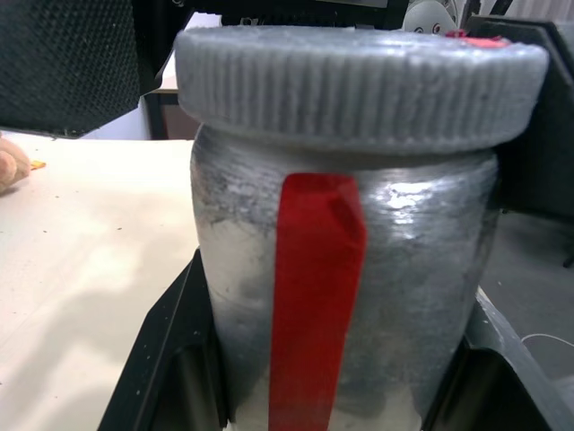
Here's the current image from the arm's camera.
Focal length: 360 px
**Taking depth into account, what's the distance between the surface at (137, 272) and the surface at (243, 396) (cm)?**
29.2

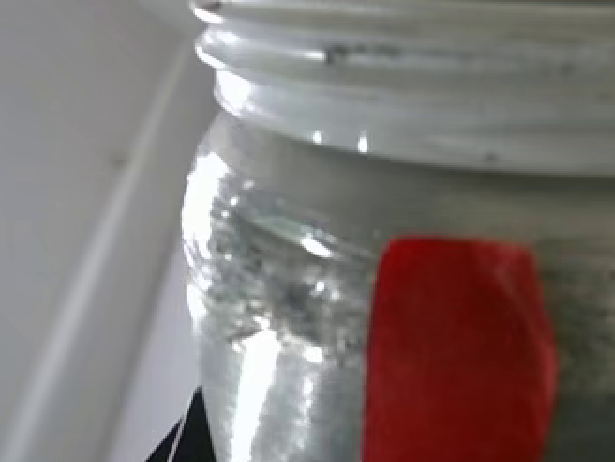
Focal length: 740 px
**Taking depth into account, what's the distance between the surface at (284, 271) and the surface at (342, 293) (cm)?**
0.5

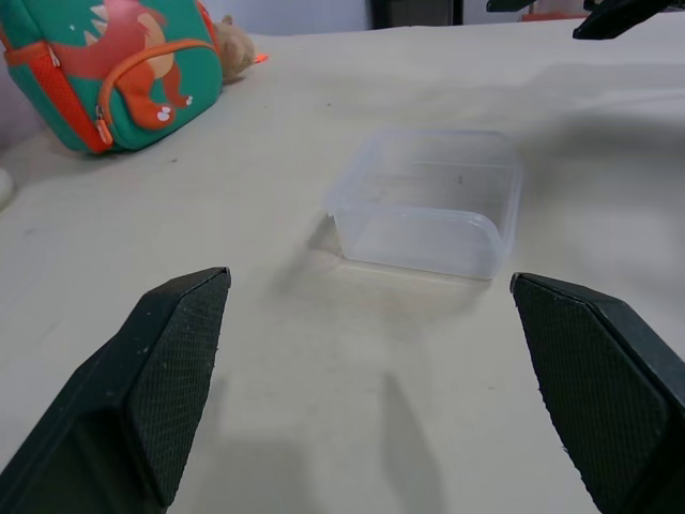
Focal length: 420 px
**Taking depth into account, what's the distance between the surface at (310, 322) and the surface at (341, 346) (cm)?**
2.5

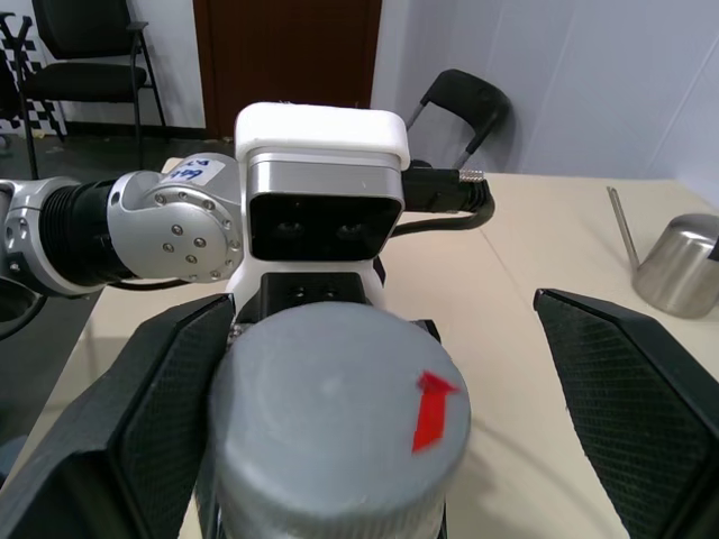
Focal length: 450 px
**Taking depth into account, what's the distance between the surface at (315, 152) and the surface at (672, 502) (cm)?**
9.9

